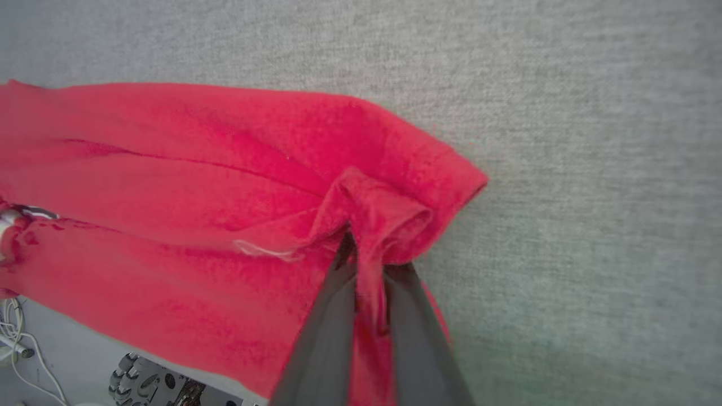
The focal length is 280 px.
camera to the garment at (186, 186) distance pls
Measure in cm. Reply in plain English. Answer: Looking through the camera, the garment at (186, 186) is about 12.4 cm away.
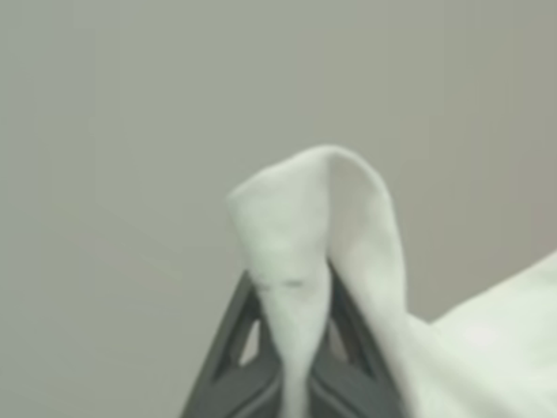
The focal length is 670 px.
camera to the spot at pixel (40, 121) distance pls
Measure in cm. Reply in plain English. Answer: Looking through the camera, the spot at pixel (40, 121) is about 31.3 cm away.
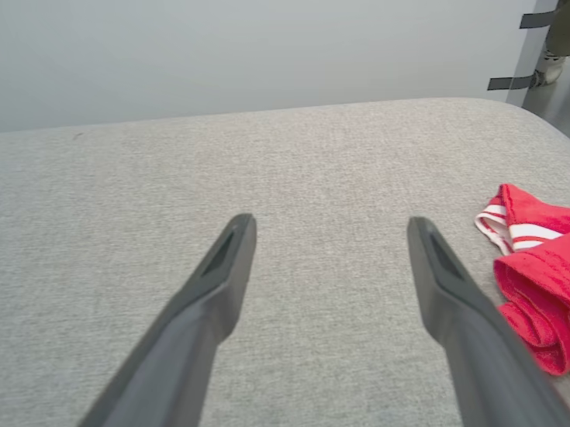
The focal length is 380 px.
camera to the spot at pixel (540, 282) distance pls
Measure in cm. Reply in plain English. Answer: Looking through the camera, the spot at pixel (540, 282) is about 17.0 cm away.
